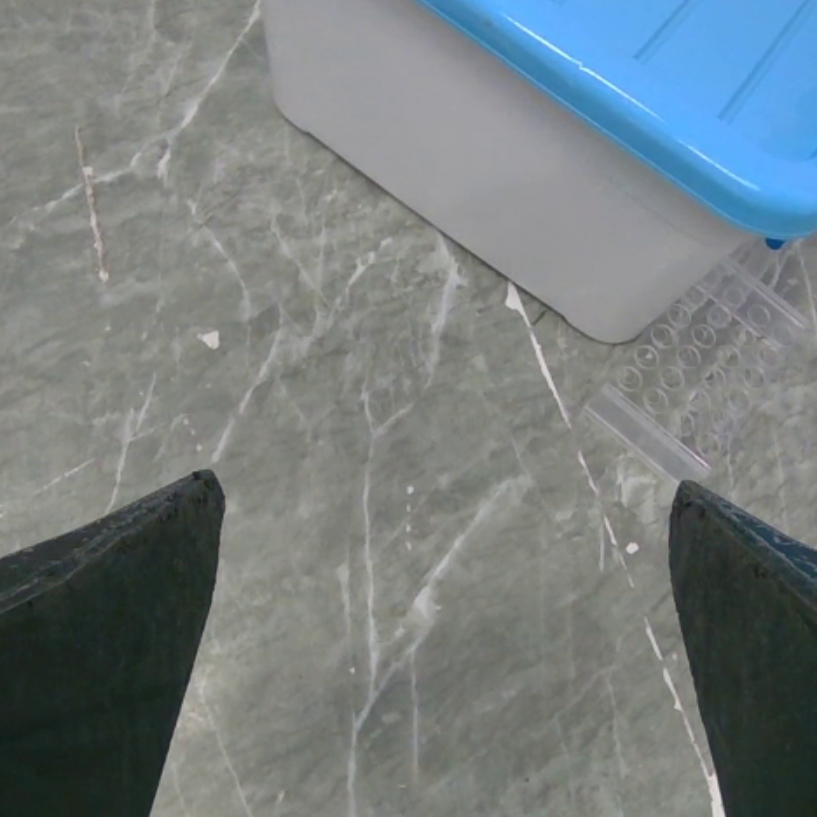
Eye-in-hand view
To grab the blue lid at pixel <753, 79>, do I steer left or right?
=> Right
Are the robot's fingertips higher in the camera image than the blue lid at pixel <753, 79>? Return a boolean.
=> False
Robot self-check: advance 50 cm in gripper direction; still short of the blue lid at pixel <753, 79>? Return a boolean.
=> False
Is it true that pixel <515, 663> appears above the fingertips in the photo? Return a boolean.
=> False
